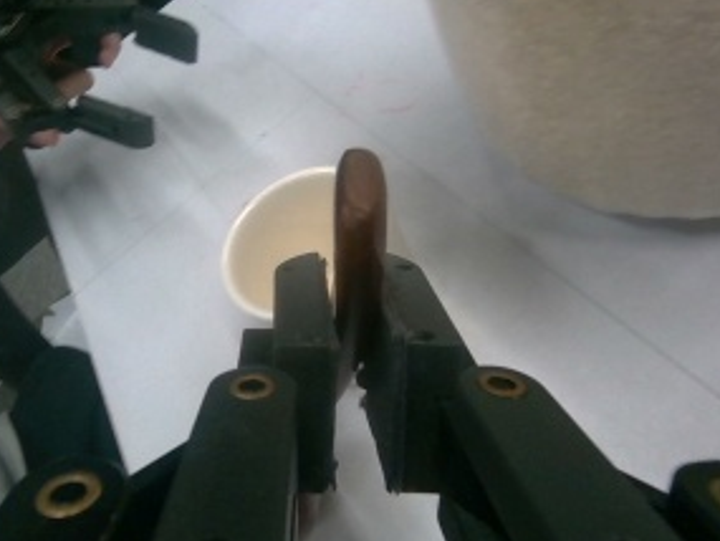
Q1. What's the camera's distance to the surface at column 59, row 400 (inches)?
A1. 15.4

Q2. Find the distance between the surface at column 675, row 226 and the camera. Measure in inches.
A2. 8.6

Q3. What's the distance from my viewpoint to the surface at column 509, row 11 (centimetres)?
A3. 15.0

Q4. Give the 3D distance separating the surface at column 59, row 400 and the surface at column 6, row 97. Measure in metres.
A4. 0.233

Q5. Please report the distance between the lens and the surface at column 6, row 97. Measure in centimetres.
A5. 25.9

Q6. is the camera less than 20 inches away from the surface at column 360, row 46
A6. yep

